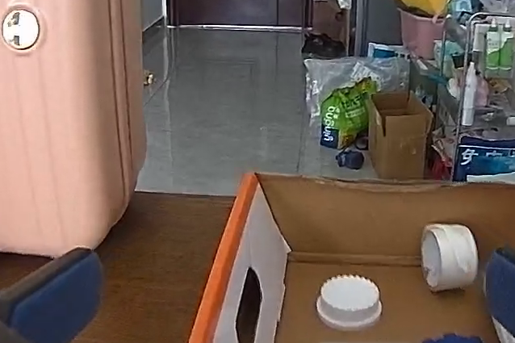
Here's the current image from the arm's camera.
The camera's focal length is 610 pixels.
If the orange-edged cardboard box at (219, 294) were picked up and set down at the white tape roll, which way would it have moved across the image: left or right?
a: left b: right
b
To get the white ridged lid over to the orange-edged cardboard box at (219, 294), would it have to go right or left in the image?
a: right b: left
b
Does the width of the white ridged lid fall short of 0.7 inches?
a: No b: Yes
a
